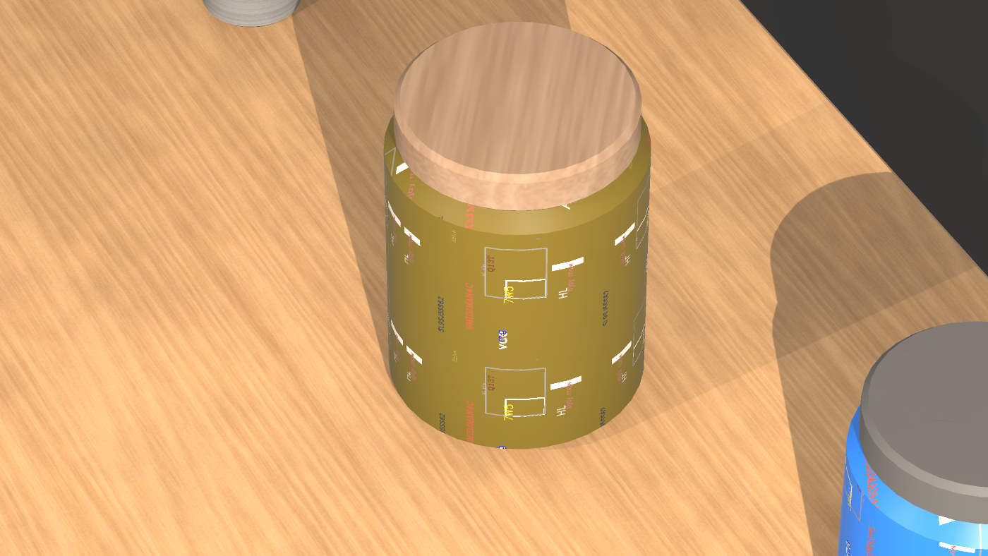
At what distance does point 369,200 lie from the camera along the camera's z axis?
1.44 meters

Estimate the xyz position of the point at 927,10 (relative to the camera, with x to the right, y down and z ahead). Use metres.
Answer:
(0.196, -0.121, 1.891)

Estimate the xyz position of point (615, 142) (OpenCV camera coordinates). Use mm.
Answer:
(37, -41, 1278)

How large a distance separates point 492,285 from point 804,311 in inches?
5.77

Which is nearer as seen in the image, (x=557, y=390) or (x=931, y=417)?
(x=931, y=417)

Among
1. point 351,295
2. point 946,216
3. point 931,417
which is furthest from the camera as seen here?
point 946,216

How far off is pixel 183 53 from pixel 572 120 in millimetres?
251

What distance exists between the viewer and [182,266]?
141.2 cm

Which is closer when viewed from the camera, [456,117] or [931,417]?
[931,417]

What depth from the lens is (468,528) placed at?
132.2 cm

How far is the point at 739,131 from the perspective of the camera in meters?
1.46

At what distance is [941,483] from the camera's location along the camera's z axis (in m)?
1.19

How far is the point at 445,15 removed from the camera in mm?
1510

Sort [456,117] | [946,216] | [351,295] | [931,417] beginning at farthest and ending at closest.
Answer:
1. [946,216]
2. [351,295]
3. [456,117]
4. [931,417]

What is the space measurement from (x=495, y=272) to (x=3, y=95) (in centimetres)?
26.4

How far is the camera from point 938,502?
119.4cm

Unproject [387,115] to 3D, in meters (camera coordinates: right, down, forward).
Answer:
(-0.037, -0.057, 1.469)

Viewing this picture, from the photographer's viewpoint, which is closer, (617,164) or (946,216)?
(617,164)

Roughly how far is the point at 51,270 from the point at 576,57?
0.700 ft

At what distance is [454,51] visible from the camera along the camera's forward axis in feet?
4.30

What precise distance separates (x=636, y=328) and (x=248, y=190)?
17.2 cm

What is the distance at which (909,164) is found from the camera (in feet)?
6.42

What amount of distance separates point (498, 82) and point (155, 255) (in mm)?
173
